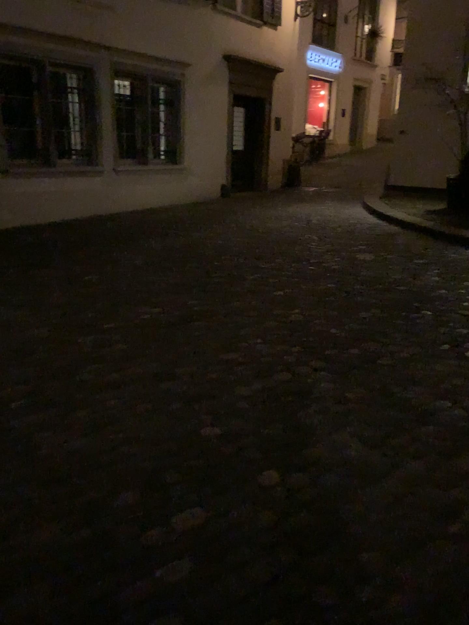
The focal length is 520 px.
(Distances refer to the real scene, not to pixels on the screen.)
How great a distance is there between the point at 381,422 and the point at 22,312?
8.75 feet

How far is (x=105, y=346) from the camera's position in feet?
10.6

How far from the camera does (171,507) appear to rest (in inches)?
74.7

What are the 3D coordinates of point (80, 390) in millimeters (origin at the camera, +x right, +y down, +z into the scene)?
(-799, 444, 2713)

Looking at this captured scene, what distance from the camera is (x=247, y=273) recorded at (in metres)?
4.91

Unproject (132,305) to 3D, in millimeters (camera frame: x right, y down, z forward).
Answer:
(-779, -3, 3980)

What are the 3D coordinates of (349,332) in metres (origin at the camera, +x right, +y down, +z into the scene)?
(0.78, 0.18, 3.51)

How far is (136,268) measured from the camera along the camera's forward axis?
16.3 feet

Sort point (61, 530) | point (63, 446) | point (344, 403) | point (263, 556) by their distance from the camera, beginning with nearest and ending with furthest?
point (263, 556), point (61, 530), point (63, 446), point (344, 403)

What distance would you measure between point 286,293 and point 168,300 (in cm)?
98

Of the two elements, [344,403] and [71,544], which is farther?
[344,403]

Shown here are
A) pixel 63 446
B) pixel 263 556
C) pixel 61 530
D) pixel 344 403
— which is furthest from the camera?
pixel 344 403

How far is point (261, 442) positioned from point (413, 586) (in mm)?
868

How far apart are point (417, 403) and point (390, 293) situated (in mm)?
1876

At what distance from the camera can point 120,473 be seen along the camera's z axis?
2076 millimetres

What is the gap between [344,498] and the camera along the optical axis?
195 cm

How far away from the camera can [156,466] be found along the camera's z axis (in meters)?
2.12

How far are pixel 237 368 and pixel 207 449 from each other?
2.59ft

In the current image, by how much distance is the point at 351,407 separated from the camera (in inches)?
102

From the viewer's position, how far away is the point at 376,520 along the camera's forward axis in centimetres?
184

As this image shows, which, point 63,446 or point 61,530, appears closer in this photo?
point 61,530

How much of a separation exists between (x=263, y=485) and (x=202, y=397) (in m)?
0.73

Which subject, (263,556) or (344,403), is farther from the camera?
(344,403)
